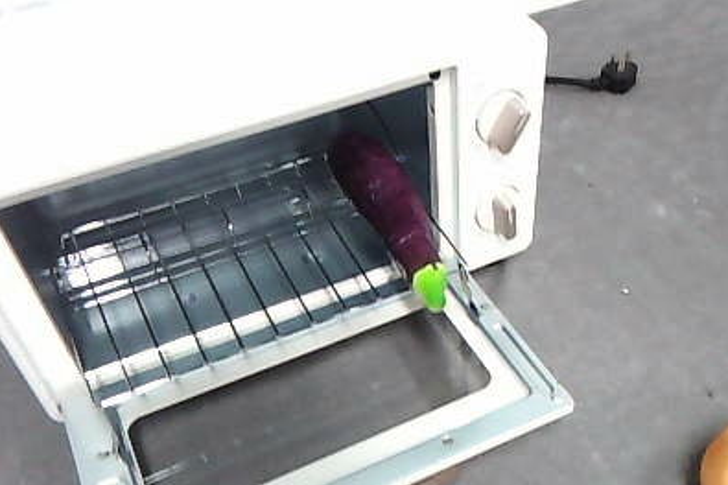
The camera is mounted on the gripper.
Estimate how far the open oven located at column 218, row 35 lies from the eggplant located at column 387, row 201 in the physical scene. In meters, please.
about 0.14m
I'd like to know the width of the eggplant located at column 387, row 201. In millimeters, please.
about 38mm
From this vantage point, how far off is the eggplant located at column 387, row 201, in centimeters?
about 55cm
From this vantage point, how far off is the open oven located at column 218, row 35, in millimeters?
about 510mm
